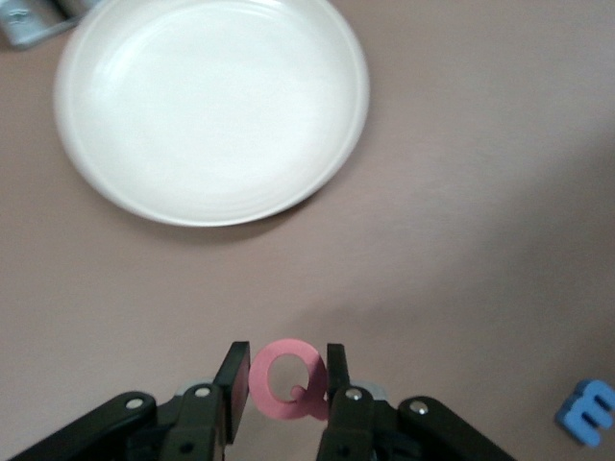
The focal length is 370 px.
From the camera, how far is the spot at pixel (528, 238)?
about 25.6 centimetres

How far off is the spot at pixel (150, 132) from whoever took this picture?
about 25.9 centimetres

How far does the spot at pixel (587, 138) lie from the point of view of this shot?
about 27.6 centimetres

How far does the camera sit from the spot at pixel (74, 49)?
about 25.1 centimetres

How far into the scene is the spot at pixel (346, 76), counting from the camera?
about 25.9 centimetres

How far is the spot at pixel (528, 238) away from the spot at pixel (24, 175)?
about 34.9 centimetres

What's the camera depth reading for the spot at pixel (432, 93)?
about 27.9 centimetres

